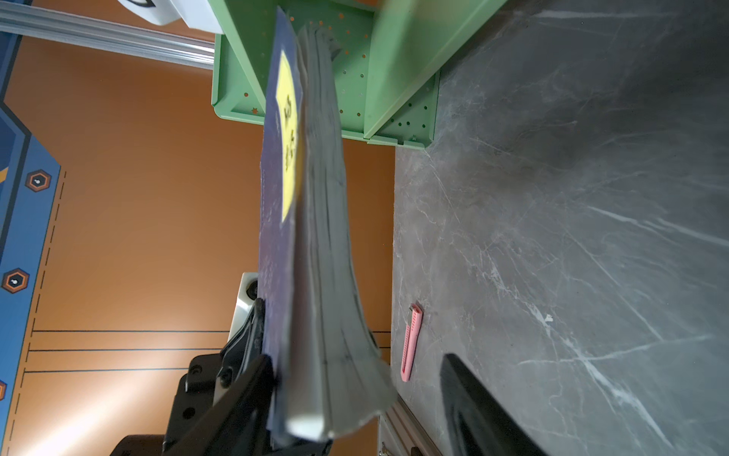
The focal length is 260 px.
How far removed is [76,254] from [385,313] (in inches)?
27.60

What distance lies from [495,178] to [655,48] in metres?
0.14

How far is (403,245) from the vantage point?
0.55 m

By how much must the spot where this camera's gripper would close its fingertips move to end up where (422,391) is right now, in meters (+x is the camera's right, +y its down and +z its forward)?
(0.111, 0.214, 0.328)

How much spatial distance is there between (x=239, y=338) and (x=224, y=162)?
0.57 m

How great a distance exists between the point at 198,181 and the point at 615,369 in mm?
734

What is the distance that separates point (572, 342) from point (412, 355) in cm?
30.6

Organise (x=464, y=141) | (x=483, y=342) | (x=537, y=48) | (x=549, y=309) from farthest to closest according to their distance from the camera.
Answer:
(x=464, y=141) > (x=483, y=342) > (x=537, y=48) > (x=549, y=309)

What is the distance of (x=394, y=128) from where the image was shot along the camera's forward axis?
443 mm

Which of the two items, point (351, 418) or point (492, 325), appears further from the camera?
point (492, 325)

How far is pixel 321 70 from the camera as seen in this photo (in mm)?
123

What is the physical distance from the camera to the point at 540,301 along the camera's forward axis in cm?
22.6

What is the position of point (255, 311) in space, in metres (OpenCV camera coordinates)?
(-0.056, 0.048, 0.144)

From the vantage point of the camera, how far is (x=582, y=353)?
190mm

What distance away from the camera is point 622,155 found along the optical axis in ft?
0.57

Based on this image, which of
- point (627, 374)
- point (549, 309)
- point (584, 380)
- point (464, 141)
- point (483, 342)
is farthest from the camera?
point (464, 141)

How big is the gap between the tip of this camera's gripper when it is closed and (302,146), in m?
0.08

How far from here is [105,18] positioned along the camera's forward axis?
1.903 ft

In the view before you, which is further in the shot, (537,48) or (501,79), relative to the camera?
(501,79)

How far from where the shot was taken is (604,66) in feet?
0.61

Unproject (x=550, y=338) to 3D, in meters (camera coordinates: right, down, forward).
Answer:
(0.164, 0.092, 0.215)

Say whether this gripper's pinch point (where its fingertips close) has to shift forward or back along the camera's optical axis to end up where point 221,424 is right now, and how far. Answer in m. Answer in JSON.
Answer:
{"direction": "back", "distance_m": 0.031}

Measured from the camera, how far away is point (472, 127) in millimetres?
344

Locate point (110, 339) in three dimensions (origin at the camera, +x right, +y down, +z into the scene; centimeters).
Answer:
(-52.2, 23.7, 54.5)

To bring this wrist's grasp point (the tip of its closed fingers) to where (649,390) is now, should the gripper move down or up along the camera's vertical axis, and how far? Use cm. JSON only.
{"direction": "down", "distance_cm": 4.4}

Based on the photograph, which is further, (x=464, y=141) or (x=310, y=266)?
(x=464, y=141)

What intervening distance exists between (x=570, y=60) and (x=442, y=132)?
21.2 cm
